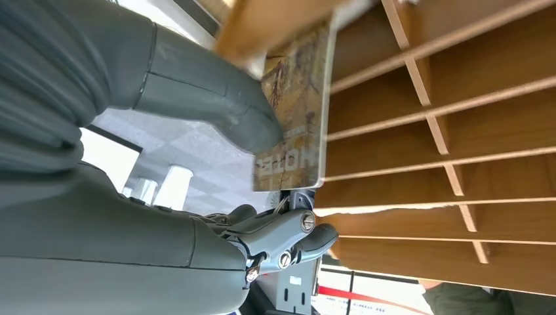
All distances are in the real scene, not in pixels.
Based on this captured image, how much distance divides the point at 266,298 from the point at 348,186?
140.8 cm

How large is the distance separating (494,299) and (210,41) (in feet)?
2.256

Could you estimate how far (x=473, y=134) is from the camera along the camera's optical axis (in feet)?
0.474

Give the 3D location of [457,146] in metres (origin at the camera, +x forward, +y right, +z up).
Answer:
(0.148, 0.091, 0.006)

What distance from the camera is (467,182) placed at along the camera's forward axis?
0.538 feet

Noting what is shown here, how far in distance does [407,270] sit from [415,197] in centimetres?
6.6

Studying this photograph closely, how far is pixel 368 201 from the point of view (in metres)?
0.197

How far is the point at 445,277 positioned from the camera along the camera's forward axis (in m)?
0.190

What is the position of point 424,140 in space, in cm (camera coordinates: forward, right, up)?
(16.2, 8.2, 0.9)

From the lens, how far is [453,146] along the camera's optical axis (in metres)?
0.149

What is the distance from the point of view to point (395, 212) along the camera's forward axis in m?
0.208

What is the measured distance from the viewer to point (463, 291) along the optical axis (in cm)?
57.4

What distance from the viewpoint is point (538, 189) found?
0.460ft
